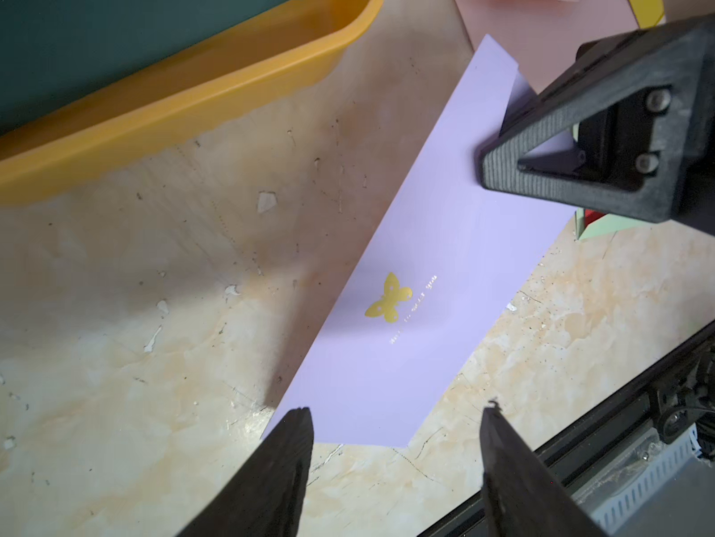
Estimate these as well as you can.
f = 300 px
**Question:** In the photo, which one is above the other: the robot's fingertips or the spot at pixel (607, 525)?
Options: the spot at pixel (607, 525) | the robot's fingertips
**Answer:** the robot's fingertips

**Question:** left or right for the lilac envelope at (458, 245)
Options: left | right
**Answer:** right

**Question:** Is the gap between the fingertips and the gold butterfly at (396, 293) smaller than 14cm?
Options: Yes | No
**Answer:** Yes

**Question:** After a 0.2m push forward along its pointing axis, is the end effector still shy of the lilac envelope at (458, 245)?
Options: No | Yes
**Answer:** No

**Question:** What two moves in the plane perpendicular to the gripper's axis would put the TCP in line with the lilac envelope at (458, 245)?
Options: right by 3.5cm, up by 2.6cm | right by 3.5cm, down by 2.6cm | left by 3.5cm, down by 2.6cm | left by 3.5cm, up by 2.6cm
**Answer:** right by 3.5cm, up by 2.6cm

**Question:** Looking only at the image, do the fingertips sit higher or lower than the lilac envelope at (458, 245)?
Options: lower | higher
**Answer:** lower

